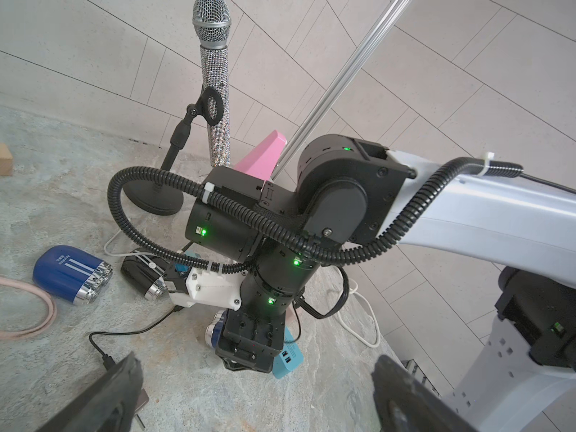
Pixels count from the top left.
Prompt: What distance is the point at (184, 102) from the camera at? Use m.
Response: Close to 0.582 m.

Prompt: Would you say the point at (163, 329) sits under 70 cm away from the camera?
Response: yes

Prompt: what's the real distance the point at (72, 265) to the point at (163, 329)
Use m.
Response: Best guess: 0.133 m.

